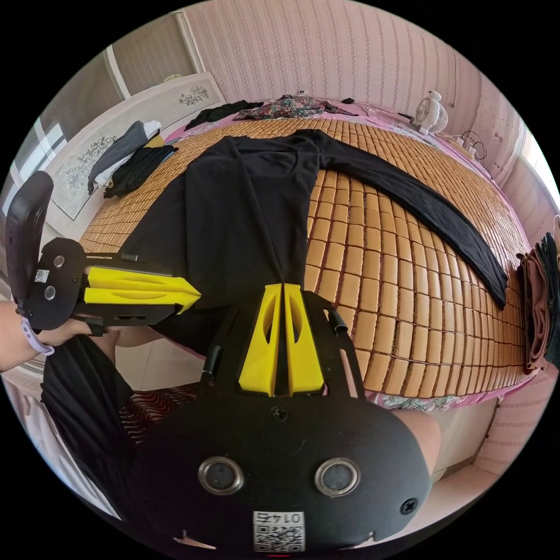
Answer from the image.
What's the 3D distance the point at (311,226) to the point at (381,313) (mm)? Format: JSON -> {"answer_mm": 136}
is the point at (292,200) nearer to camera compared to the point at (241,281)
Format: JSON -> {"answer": false}
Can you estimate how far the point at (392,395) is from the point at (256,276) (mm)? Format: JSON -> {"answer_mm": 199}
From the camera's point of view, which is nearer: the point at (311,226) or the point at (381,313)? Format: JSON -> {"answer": "point at (381,313)"}
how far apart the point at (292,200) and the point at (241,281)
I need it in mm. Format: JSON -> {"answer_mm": 133}
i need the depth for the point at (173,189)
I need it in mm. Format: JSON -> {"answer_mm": 282}
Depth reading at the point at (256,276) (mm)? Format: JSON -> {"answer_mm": 178}
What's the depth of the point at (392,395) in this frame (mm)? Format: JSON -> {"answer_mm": 126}
